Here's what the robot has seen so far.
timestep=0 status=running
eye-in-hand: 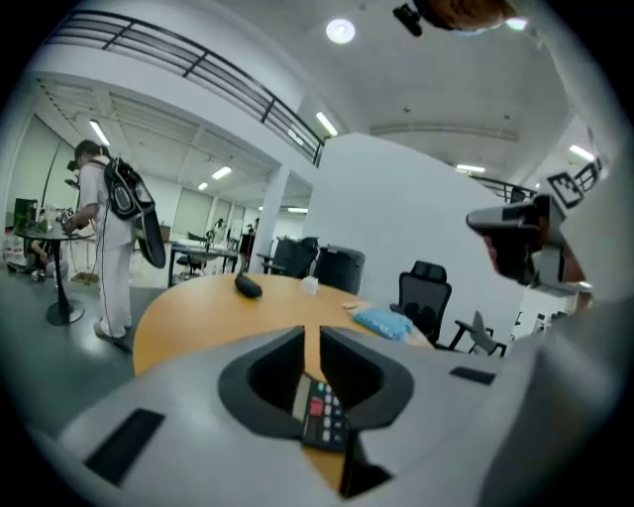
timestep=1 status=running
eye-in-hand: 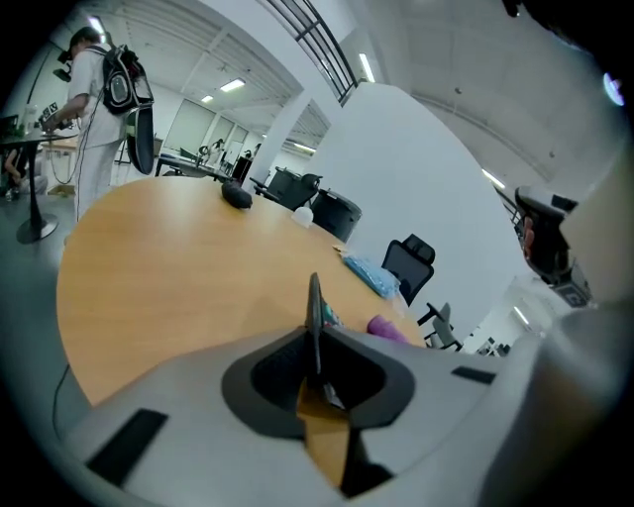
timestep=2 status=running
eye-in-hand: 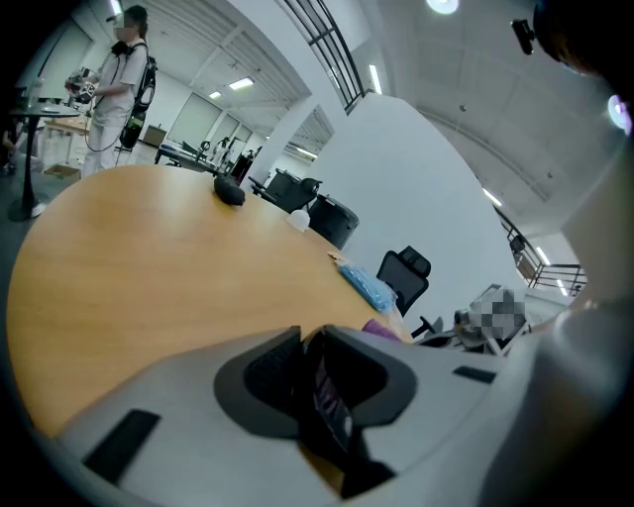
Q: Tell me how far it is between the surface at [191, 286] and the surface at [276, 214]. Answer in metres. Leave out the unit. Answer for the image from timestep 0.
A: 2.28
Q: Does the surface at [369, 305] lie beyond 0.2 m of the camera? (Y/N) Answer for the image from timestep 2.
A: Y
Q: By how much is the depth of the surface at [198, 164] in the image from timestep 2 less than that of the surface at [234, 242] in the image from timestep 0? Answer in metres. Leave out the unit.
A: 4.25
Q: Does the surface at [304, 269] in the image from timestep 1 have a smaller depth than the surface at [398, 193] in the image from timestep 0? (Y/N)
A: Y
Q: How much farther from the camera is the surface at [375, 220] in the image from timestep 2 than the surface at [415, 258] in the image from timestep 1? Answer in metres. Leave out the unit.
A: 0.84
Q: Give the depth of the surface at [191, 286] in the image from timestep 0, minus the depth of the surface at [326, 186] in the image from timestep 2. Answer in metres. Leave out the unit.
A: -2.03
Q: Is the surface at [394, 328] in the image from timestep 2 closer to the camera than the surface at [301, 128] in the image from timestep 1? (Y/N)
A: Y
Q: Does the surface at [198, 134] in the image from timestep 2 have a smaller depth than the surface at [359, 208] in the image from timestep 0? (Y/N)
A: N
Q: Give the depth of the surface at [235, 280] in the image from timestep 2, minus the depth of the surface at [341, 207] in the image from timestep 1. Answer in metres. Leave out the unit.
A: -1.42
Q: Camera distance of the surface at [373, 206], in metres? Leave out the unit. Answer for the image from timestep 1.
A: 2.11
